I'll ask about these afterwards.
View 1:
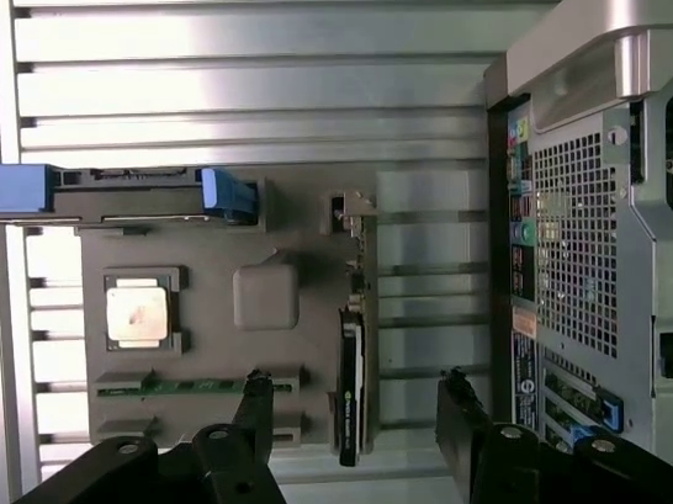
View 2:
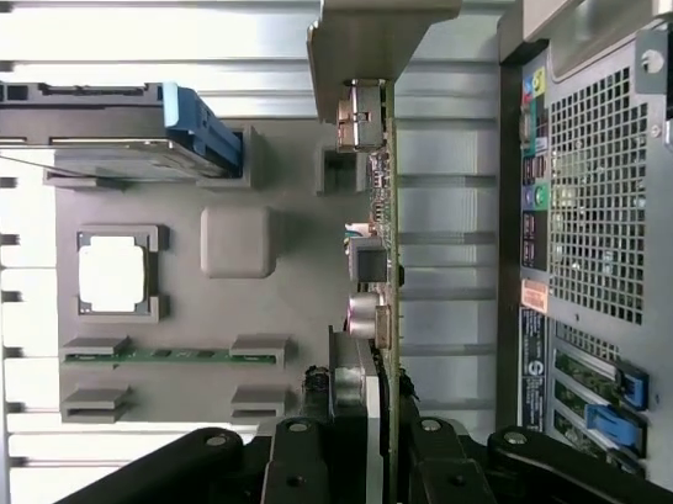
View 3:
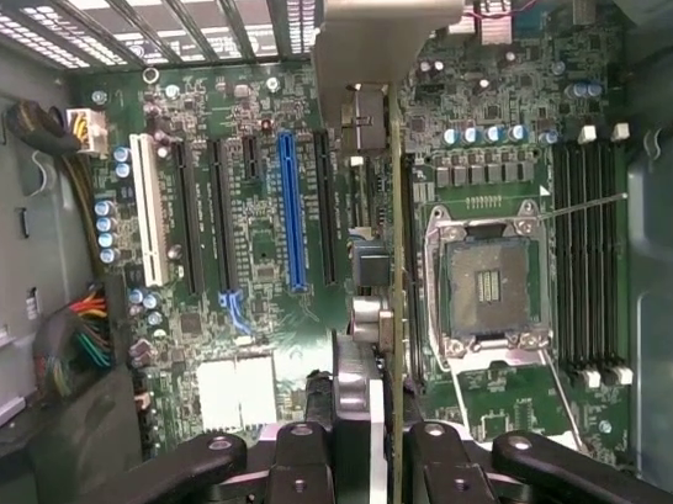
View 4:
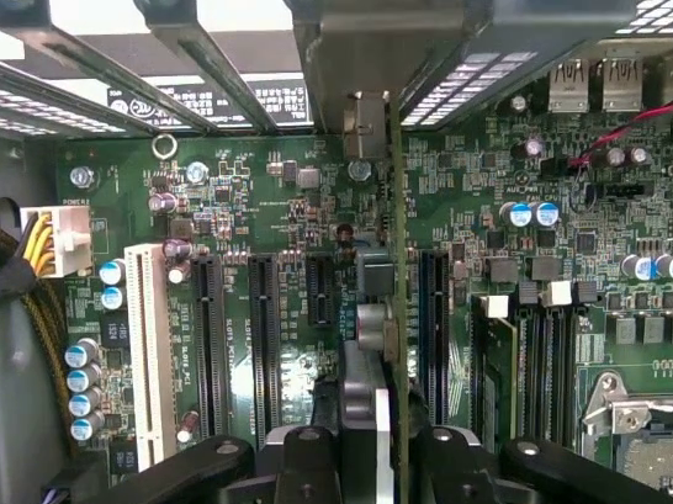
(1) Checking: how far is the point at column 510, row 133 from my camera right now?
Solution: I'd estimate 174 mm.
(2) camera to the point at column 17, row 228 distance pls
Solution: 165 mm.
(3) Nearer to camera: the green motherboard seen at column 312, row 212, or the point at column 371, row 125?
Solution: That's the point at column 371, row 125.
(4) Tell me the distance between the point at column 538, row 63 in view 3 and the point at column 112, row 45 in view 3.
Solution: About 236 mm apart.
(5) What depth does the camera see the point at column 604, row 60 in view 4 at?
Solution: Approximately 155 mm.
